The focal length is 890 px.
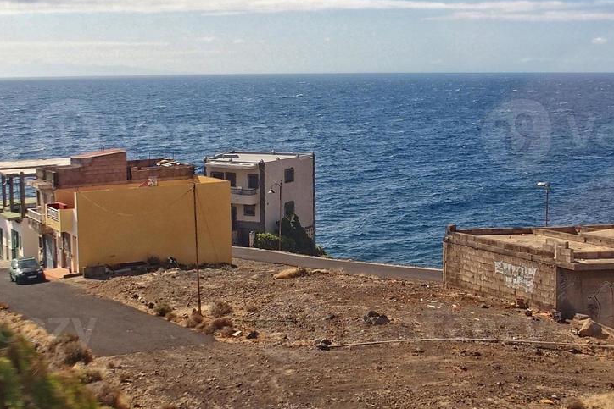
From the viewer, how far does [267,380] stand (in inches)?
671

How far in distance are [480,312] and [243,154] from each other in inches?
1660

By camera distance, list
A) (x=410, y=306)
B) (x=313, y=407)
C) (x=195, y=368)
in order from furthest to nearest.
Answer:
(x=410, y=306) → (x=195, y=368) → (x=313, y=407)

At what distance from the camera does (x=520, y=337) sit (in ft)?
78.9

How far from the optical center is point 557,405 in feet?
49.6

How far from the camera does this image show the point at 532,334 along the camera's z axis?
81.6ft

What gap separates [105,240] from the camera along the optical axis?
38914 mm

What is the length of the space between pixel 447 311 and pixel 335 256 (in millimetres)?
38988

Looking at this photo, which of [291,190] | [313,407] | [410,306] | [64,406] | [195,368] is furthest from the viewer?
[291,190]

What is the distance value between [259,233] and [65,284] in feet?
83.1

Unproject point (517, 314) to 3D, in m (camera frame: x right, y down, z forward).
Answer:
(6.70, 3.50, 28.33)

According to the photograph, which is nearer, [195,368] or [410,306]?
[195,368]

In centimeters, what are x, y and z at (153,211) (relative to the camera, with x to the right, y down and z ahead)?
(-676, 29, 3989)

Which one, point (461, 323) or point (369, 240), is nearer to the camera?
point (461, 323)

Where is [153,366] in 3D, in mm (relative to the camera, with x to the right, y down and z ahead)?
(-3210, 3384, 19111)

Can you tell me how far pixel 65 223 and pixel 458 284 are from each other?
1732cm

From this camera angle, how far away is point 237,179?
62.4m

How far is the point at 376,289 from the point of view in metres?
31.3

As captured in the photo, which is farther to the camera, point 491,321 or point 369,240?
point 369,240

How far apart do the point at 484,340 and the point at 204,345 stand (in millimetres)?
7045

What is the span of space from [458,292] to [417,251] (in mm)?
34103

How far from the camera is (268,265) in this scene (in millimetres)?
42196

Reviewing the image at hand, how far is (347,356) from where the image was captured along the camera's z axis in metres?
20.2
